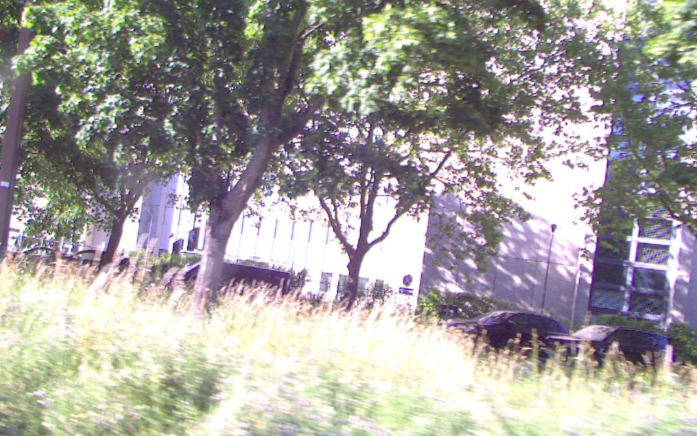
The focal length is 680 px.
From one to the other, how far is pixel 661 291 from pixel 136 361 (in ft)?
101

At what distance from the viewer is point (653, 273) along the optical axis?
31689mm

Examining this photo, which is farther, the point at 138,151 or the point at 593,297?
the point at 593,297

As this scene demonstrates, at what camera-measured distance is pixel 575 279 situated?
32922 millimetres

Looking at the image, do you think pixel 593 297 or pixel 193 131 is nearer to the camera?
pixel 193 131

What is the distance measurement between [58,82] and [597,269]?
1038 inches

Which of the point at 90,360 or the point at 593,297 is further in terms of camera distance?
the point at 593,297

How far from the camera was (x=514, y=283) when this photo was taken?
3361cm

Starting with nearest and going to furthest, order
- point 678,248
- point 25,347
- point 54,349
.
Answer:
point 54,349
point 25,347
point 678,248

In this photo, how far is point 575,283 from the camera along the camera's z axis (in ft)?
108

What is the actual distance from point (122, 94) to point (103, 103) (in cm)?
101

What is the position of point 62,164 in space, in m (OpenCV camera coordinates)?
(-8.56, -1.54, 19.82)

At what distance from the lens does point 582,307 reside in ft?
103

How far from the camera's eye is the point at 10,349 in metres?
5.39

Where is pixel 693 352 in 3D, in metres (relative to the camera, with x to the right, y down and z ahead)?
(13.18, 5.02, 26.85)

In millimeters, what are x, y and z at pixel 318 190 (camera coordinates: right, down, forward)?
(-548, -463, 12097)

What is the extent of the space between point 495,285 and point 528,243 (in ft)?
8.13

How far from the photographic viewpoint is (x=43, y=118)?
1931 cm

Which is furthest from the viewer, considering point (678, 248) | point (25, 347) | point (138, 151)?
point (678, 248)

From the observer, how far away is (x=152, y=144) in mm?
13154

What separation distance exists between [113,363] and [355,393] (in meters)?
1.97

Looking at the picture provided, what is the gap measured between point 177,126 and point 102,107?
1.43m

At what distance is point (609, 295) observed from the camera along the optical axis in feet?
106
